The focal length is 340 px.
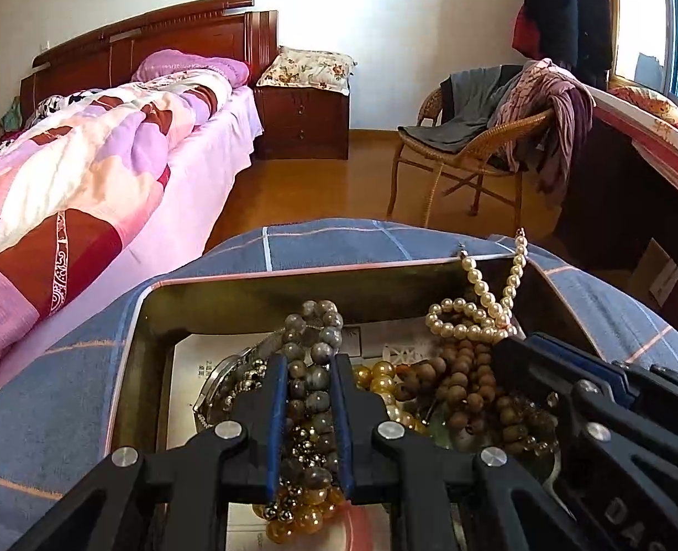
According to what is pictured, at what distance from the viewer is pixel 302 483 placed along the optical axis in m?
0.098

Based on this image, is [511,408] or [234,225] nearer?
[511,408]

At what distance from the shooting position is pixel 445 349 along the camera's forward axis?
14.2cm

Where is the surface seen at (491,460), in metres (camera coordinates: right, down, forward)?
(0.037, 0.043, 0.066)

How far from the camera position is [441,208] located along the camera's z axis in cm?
152.3

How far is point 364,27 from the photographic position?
5.736ft

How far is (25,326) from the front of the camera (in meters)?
0.282

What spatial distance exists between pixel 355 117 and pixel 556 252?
1545 mm

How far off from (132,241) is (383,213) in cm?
114.3

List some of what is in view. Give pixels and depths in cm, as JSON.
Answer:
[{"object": "gold metal tin", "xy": [146, 339], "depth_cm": 12.7}]

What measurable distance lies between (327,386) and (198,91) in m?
1.347

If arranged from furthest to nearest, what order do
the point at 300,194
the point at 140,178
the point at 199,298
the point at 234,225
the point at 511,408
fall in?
the point at 300,194, the point at 234,225, the point at 140,178, the point at 199,298, the point at 511,408

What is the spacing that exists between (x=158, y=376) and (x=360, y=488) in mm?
113

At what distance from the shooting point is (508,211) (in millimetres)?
1534

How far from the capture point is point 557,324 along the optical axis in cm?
14.6

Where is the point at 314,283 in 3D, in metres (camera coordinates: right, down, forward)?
(-0.011, 0.004, 0.152)

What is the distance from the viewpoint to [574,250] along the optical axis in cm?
130.5

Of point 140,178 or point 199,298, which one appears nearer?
point 199,298
